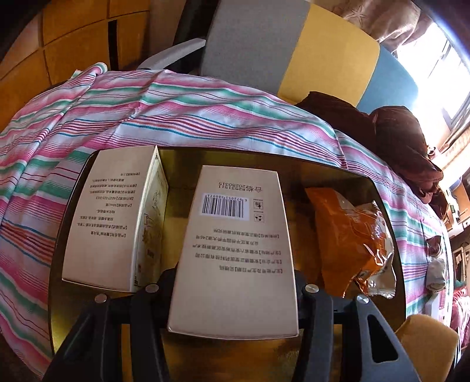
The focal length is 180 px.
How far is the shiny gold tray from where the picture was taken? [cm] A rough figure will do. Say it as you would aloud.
nine centimetres

